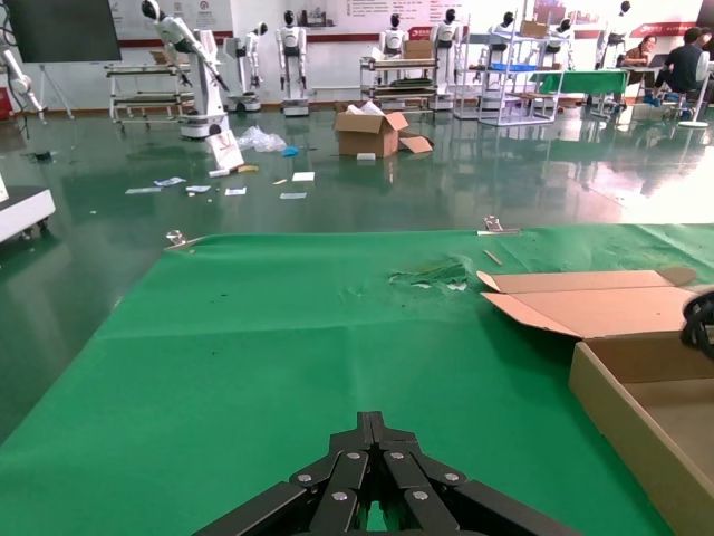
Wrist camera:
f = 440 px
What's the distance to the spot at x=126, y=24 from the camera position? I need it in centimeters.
492.7 cm.
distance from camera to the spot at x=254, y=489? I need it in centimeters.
32.5 cm.
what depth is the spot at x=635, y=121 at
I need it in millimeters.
5027 mm.
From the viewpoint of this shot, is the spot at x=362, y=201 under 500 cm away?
Yes.
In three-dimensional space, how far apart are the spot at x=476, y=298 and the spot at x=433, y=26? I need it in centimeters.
528.7 cm.
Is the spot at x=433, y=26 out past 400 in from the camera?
No.
